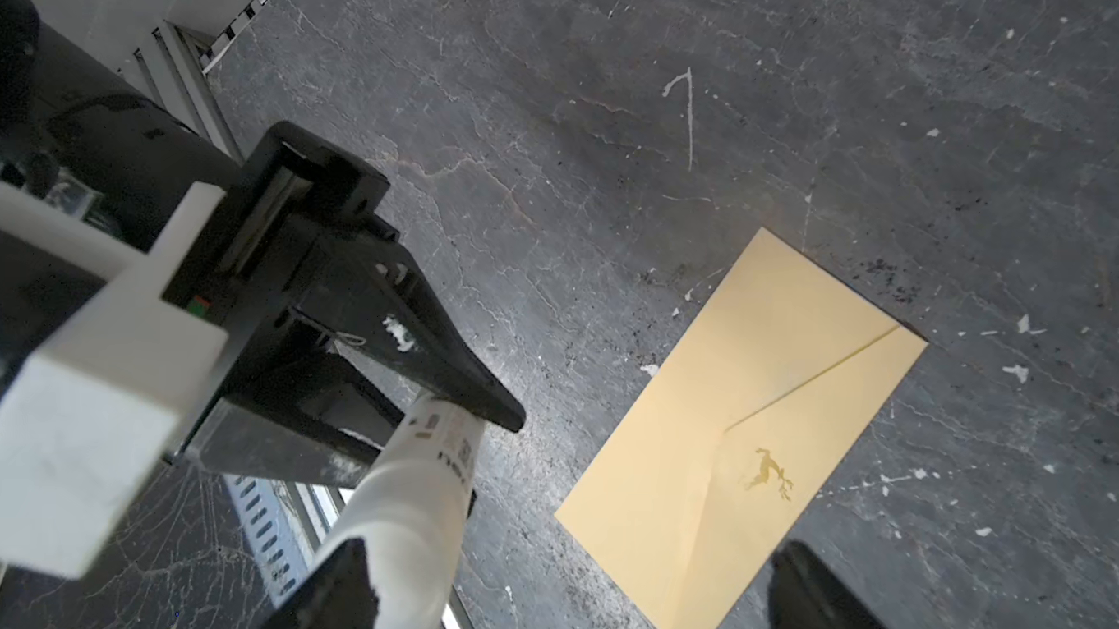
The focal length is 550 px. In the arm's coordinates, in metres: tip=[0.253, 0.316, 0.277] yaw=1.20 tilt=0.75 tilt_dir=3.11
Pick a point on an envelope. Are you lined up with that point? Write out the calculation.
Envelope: pixel (785, 366)
Spot straight below the gripper: (693, 436)
Offset right in the picture: about 0.057 m
Offset up in the picture: about 0.038 m
Picture right, in the arm's axes = (cos(yaw), sin(yaw)) = (cos(1.20), sin(1.20)) = (0.362, 0.932)
Picture up, in the arm's axes = (-sin(yaw), cos(yaw)) = (-0.932, 0.362)
Move = offset right * picture right + offset up * picture up = 0.057 * (0.362, 0.932) + 0.038 * (-0.932, 0.362) = (-0.015, 0.067) m
Target = tip + move = (0.253, 0.316) + (-0.015, 0.067) = (0.238, 0.383) m
Length of the move = sqrt((-0.015)^2 + 0.067^2) = 0.069 m
Lined up (within 0.02 m)? 0.069 >= 0.02, so no
